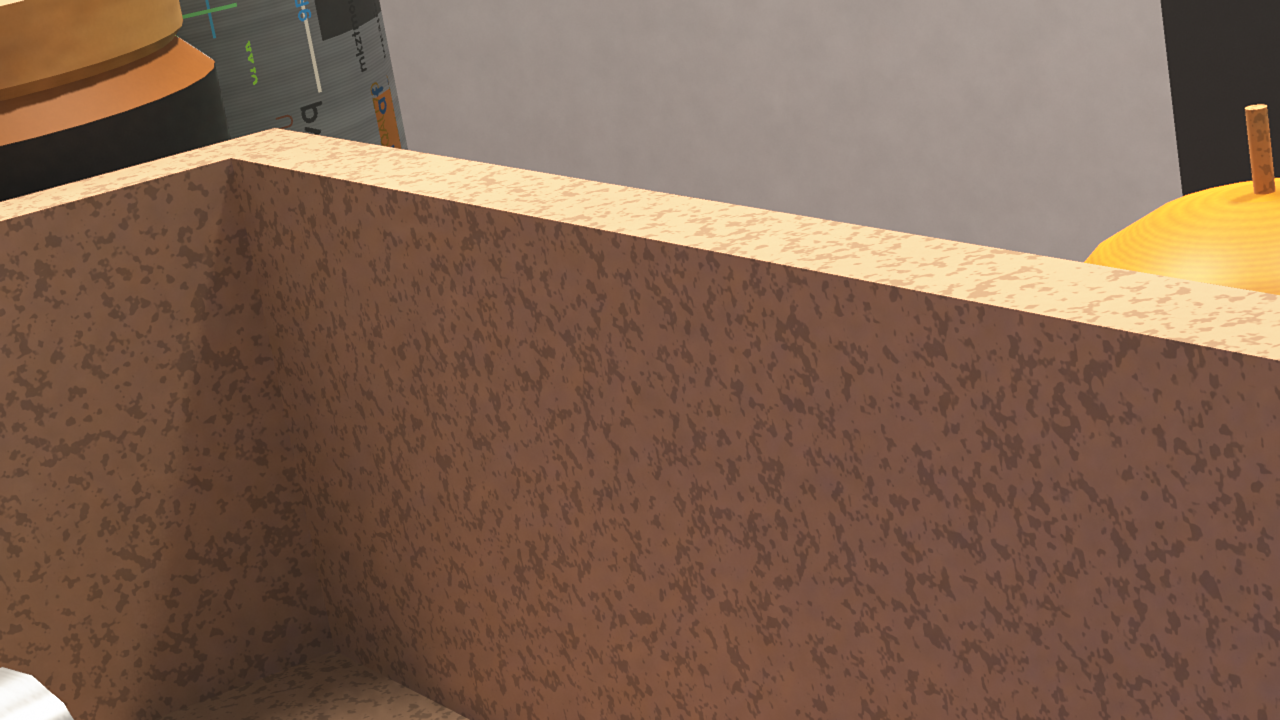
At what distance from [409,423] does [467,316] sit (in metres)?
0.027

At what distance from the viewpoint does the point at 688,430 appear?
0.937 feet

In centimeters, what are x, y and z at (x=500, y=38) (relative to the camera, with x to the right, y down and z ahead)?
(-21.0, -48.3, 409.5)

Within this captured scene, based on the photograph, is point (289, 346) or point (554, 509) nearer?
point (554, 509)

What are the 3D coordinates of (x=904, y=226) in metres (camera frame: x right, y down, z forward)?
(0.365, -0.184, 3.759)

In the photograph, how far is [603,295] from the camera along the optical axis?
0.960 feet

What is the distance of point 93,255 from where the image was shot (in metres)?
0.358

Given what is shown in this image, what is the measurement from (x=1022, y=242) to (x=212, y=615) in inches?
131.17

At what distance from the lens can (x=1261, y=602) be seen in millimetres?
218

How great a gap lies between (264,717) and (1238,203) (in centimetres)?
14.6

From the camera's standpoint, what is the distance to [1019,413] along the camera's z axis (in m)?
0.237

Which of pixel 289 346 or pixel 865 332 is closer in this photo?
pixel 865 332

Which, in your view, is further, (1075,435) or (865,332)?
(865,332)

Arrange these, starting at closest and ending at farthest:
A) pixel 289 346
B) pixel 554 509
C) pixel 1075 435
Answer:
pixel 1075 435 < pixel 554 509 < pixel 289 346

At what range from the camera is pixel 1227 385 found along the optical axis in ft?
0.702

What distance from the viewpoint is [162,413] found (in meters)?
0.366

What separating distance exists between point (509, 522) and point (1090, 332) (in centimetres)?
11.6

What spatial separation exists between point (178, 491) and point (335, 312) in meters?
0.037

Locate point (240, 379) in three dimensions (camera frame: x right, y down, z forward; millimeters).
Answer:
(-54, 3, 372)

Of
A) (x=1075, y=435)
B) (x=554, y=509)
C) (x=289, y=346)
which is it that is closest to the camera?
(x=1075, y=435)

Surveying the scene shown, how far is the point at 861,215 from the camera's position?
379.7cm

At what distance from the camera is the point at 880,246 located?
0.262m

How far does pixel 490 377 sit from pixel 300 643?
0.079 meters
